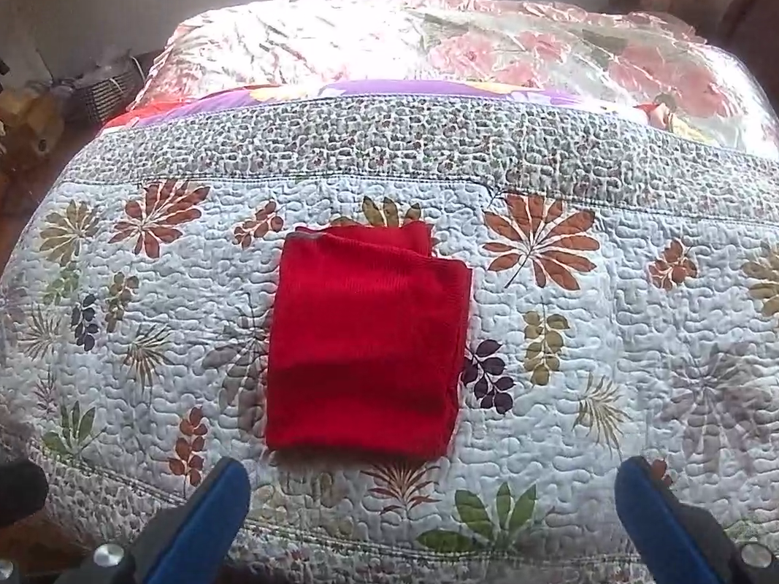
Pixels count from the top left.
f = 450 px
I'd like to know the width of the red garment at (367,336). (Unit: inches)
10.4 inches
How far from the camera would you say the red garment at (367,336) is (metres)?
0.571 metres
